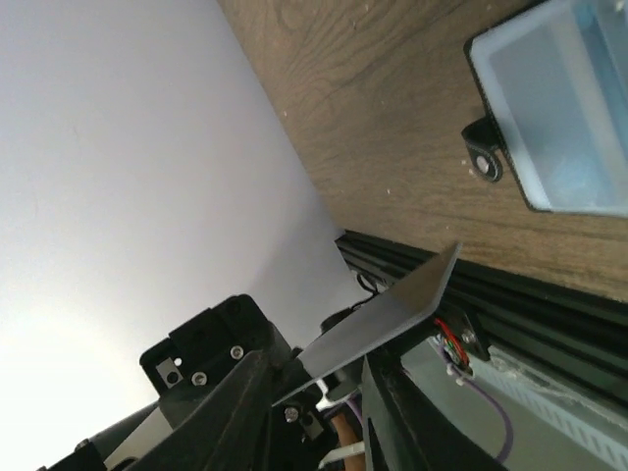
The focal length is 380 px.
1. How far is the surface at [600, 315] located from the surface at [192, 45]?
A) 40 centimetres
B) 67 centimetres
B
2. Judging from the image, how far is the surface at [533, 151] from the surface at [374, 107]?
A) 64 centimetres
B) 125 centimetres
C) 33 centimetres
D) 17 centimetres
D
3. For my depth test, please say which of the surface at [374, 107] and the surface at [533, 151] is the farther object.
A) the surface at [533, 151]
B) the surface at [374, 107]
B
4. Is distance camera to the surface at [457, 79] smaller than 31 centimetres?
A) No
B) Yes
B
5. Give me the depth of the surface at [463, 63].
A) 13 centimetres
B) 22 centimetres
B
